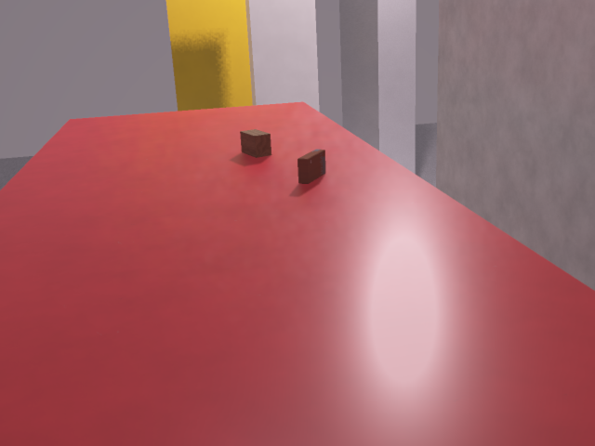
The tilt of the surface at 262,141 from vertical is 0°.
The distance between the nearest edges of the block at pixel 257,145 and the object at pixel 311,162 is 14 cm.
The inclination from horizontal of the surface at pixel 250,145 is 90°.
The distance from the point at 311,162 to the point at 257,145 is 18 cm.
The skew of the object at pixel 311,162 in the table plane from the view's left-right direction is 65°.
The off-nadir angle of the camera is 72°.
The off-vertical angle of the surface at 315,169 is 0°.
